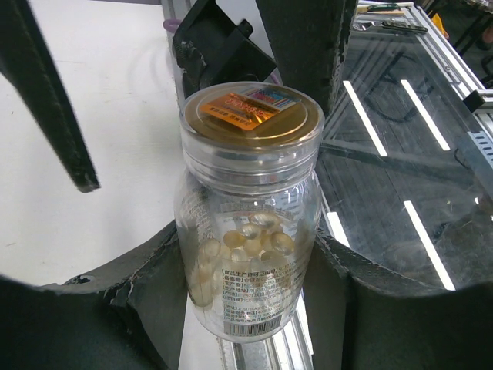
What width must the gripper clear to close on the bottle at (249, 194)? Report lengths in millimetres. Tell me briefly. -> Just about 48 millimetres.
